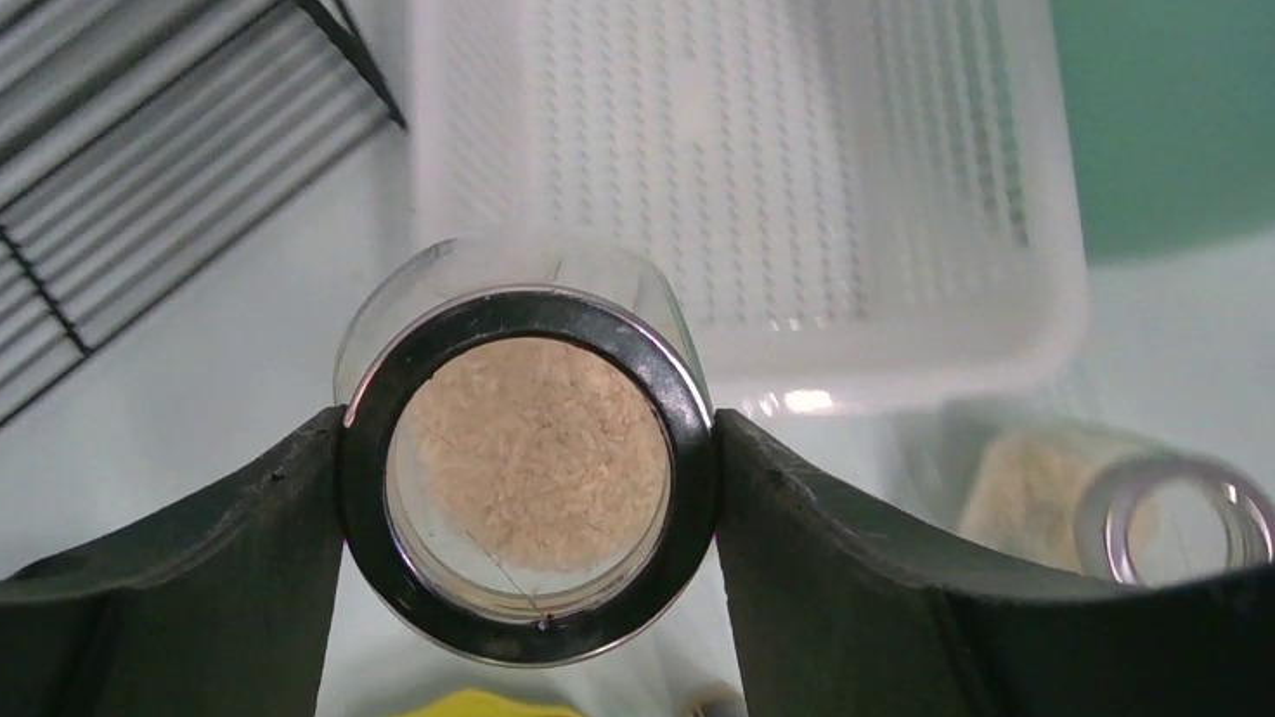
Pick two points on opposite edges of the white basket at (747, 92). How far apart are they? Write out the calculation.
Physical span: about 26.7 cm
Opposite edges: (414, 164), (1069, 164)
Span in the image = 1069 - 414 = 655 px
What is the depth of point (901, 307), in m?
0.384
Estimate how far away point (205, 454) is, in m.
0.397
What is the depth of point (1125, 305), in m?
0.394
